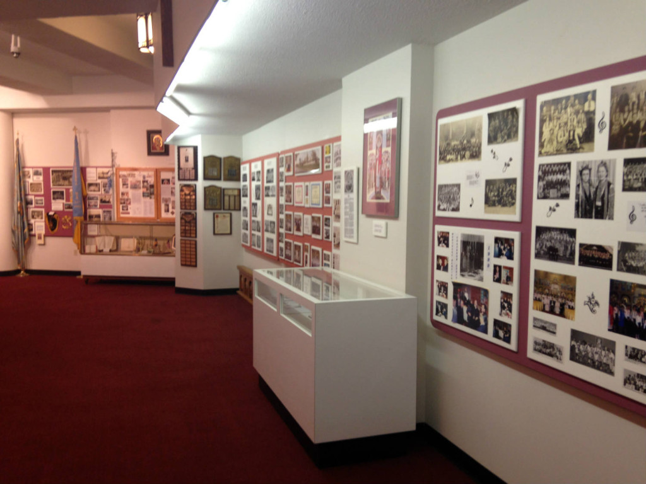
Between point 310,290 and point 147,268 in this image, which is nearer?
point 310,290

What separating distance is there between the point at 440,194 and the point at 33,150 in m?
10.5

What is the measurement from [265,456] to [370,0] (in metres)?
2.86

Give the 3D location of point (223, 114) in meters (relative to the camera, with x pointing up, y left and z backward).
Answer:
(1.62, 1.27, -6.30)

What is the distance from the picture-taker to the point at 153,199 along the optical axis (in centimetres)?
1025

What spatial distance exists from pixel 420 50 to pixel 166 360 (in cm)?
394

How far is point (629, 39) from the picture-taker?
2.07 meters

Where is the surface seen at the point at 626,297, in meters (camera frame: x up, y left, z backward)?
(-0.23, -1.26, -2.05)

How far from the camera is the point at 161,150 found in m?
10.2

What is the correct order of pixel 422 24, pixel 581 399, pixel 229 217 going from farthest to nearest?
pixel 229 217
pixel 422 24
pixel 581 399

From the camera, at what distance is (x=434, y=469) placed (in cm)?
313

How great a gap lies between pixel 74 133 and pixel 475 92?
10.0 meters

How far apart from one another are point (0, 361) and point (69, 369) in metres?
0.86

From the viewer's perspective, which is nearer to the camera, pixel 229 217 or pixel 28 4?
pixel 28 4

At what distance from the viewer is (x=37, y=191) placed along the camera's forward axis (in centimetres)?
1082

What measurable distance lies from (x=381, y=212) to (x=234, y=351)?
2.81 metres

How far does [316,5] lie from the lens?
2.66 m

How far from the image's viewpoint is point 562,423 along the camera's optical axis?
2430 mm

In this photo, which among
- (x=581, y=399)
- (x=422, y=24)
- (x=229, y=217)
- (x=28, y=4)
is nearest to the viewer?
(x=581, y=399)

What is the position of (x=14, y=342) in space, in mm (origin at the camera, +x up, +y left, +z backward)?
(-1188, 3647, -5867)

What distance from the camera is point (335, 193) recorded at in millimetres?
4555

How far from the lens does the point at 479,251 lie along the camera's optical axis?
114 inches

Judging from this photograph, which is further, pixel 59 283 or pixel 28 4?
pixel 59 283
